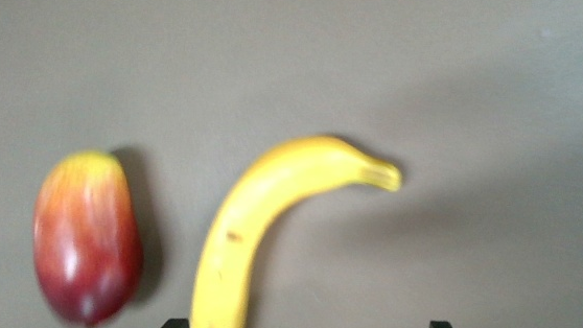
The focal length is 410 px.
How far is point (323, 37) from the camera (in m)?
0.27
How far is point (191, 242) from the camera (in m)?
0.30
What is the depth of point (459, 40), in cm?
26.0
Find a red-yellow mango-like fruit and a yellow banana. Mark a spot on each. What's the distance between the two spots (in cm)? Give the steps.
Red-yellow mango-like fruit: pixel (85, 237), depth ≈ 25.4 cm
Yellow banana: pixel (246, 214), depth ≈ 25.2 cm
Difference across the image ≈ 10.4 cm
Depth difference = 25.4 - 25.2 = 0.2 cm
Straight-line distance = √(difference across the image² + depth difference²) = √(10.4² + 0.2²) = 10.4 cm
